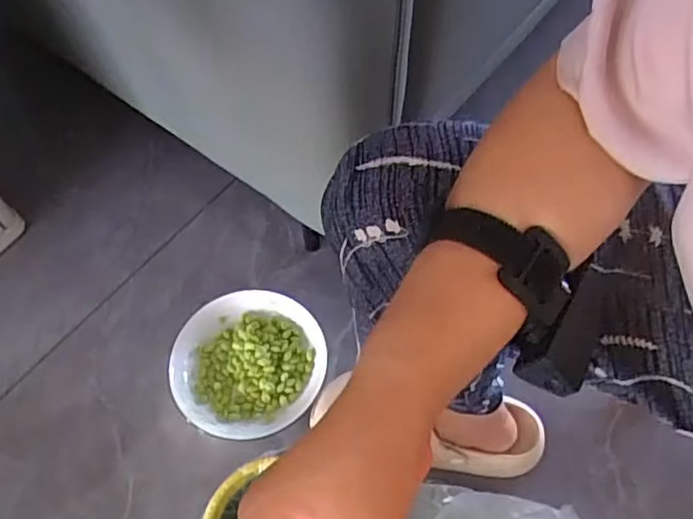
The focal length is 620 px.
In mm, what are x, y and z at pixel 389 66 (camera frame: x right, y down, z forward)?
(41, -182, 587)

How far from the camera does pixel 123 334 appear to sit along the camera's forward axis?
2.603 feet

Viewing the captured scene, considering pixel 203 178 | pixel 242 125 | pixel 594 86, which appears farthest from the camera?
pixel 203 178

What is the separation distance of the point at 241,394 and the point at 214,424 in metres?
0.047

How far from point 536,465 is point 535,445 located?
0.028 metres

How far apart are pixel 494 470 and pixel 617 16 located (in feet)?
1.713

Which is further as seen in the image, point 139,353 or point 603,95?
point 139,353

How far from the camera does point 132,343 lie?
2.585 feet

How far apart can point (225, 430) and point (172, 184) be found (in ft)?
1.292

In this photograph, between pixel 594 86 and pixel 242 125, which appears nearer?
pixel 594 86

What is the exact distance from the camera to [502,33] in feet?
2.602

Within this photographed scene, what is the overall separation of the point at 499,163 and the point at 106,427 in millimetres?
612

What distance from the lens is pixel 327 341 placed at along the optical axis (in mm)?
789

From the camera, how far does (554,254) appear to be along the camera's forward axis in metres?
0.304

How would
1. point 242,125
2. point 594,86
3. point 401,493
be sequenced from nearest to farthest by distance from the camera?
point 401,493, point 594,86, point 242,125

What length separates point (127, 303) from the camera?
2.676ft

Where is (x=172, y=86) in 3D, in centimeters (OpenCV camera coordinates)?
(-18.5, -18.3, 66.1)

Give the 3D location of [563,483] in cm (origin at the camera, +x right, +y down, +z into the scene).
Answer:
(24.4, 25.4, 70.5)

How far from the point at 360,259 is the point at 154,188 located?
0.627 m

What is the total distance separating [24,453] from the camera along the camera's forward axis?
0.720 meters

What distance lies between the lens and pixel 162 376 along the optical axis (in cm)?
76.9

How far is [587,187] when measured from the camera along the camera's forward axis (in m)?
0.316

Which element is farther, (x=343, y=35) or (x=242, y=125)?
(x=242, y=125)
